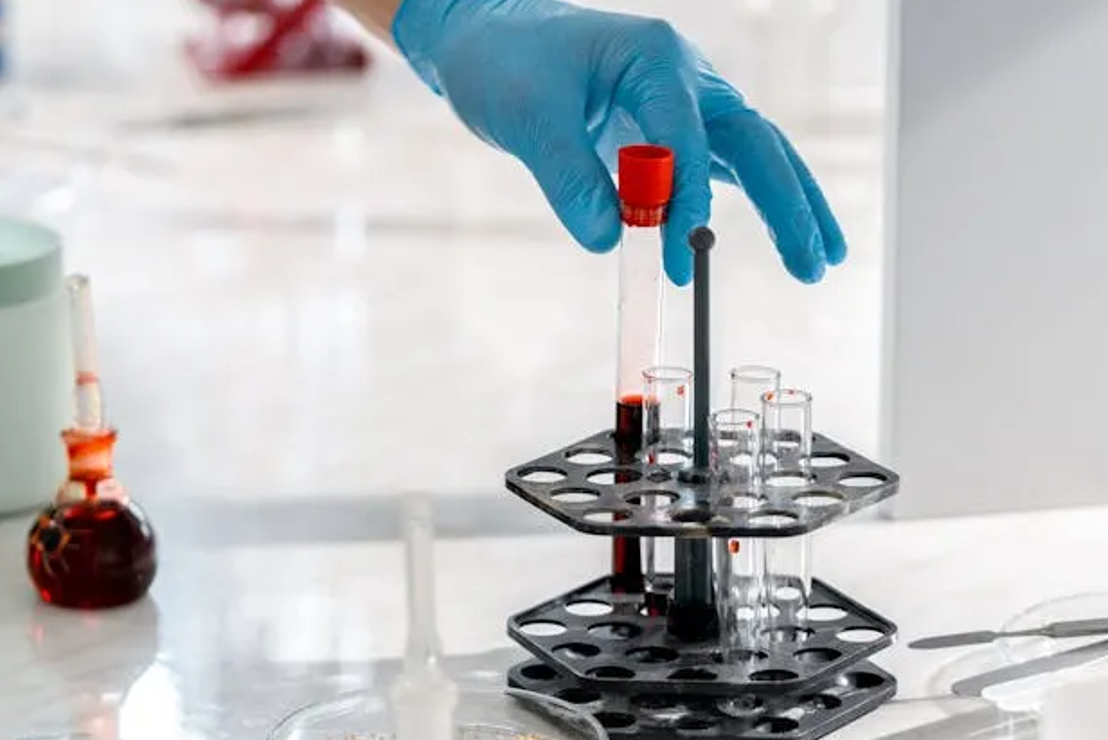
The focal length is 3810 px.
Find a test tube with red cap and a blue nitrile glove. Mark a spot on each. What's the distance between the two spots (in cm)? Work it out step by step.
Test tube with red cap: pixel (637, 315), depth: about 130.1 cm
Blue nitrile glove: pixel (603, 108), depth: about 136.6 cm
Difference across the image: about 7.6 cm
Depth difference = 136.6 - 130.1 = 6.5 cm
Total distance = sqrt(difference across the image^2 + depth difference^2) = sqrt(7.6^2 + 6.5^2) = 10.0 cm
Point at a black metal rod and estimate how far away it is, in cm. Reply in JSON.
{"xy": [698, 551], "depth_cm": 126.1}
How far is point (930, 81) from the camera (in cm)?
142.5
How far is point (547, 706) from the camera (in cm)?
124.4
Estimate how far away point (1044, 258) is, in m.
1.439
